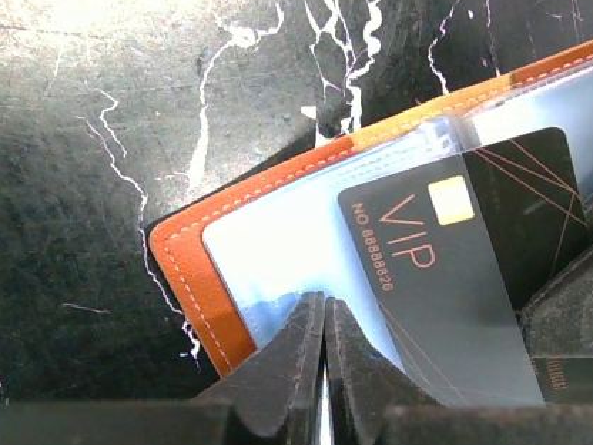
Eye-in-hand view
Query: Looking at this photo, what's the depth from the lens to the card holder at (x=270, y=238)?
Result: 5.6 in
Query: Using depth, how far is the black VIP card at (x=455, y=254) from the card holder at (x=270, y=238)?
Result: 1.8 in
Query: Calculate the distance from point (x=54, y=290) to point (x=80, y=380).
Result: 0.9 in
